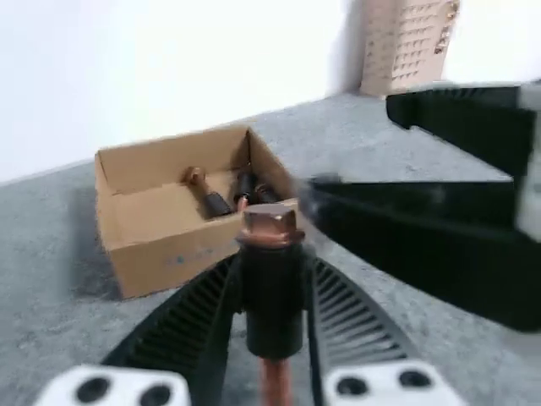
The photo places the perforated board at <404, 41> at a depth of 61.7 centimetres.
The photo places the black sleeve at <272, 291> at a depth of 12.1 centimetres.
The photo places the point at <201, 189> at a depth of 42.3 centimetres.
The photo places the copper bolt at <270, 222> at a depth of 11.6 centimetres.
